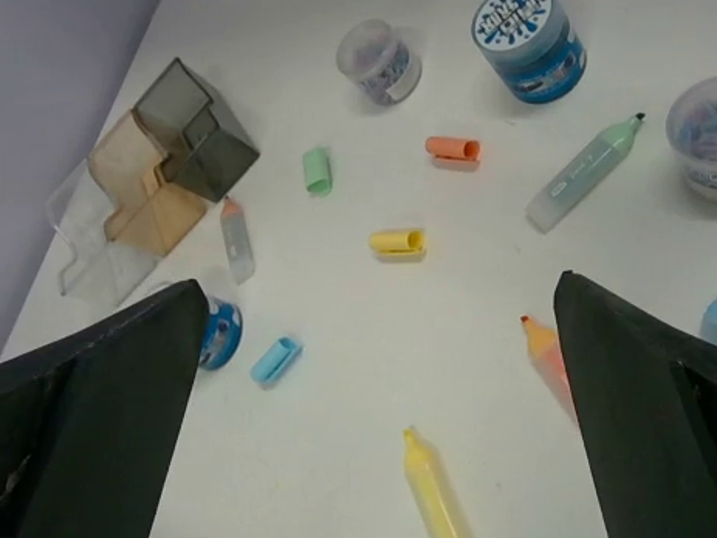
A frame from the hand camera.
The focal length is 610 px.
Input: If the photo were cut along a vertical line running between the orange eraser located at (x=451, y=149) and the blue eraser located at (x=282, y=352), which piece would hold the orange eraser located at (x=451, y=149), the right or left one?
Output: Right.
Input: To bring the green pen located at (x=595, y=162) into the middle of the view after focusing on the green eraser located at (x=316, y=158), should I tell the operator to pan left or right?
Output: Right.
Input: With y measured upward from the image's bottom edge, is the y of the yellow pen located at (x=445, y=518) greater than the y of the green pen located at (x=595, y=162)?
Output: No.
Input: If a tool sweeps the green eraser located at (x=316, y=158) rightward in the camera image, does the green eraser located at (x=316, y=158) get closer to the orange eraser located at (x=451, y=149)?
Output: Yes.
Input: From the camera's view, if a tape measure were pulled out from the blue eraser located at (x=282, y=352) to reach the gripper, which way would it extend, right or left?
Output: Right.
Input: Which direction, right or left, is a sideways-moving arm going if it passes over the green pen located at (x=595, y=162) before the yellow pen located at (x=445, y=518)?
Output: Left.
